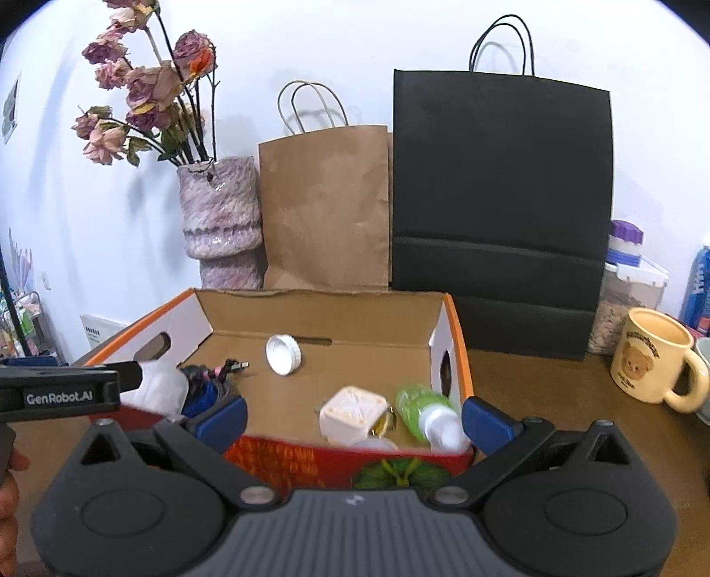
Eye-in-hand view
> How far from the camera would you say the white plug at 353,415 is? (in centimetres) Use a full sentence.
From the viewpoint of this photo, the white plug at 353,415 is 23.9 cm away.
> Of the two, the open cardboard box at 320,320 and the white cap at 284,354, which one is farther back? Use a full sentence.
Measured from the camera, the farther of the open cardboard box at 320,320 and the white cap at 284,354 is the open cardboard box.
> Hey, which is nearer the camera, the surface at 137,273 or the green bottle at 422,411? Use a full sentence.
Of the surface at 137,273 and the green bottle at 422,411, the one in front from the camera's view is the green bottle at 422,411.
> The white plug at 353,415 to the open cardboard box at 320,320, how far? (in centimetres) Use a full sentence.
Between the white plug at 353,415 and the open cardboard box at 320,320, the distance is 17.8 cm.
